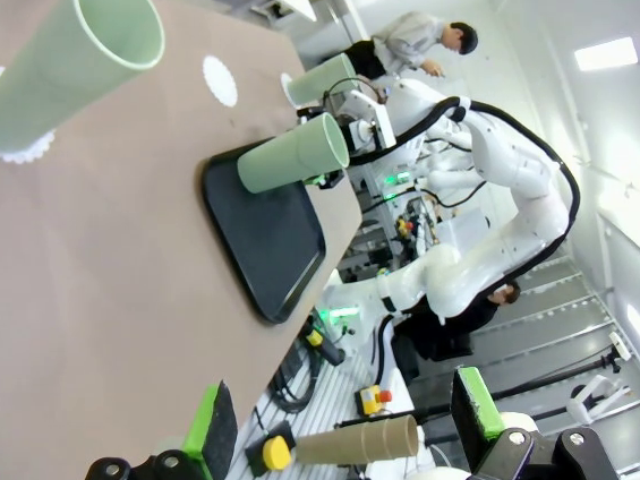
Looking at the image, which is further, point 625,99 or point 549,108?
point 549,108

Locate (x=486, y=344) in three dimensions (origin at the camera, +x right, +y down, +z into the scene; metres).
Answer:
(1.847, 1.166, 4.233)

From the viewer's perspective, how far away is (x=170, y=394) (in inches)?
14.88

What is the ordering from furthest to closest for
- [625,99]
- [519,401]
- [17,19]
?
[519,401]
[625,99]
[17,19]

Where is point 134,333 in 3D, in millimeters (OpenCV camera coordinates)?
(-178, 90, 362)

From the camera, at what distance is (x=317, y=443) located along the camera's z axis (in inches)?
30.58

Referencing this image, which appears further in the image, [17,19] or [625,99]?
[625,99]

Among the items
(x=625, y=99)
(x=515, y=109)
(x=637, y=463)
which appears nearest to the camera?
(x=637, y=463)

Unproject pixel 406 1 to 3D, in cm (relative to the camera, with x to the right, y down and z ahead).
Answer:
(93.0, -257.2, 387.7)

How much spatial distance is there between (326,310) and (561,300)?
4.185 m

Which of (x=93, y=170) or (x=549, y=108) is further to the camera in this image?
(x=549, y=108)

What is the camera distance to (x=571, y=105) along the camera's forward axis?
350.8cm

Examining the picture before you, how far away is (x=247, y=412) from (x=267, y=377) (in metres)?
0.072

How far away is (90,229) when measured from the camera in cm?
34.6

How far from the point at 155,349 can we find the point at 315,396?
0.636 meters

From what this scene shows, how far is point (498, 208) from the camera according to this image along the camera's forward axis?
5.090 meters

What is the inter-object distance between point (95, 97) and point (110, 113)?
0.574 feet

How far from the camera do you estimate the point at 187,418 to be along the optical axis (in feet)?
1.271

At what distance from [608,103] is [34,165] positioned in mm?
3879

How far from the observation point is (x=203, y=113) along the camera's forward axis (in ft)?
1.918

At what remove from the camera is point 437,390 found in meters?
3.940

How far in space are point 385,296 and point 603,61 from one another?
285.5 centimetres

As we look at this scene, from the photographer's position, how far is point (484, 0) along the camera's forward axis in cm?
440.0
